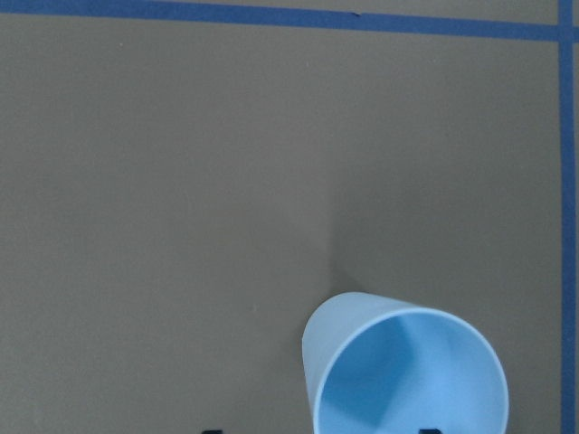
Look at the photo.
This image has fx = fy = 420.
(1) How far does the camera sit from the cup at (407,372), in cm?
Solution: 22.6
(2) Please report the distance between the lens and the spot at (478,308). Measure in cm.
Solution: 25.3
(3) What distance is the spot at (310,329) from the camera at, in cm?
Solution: 21.8
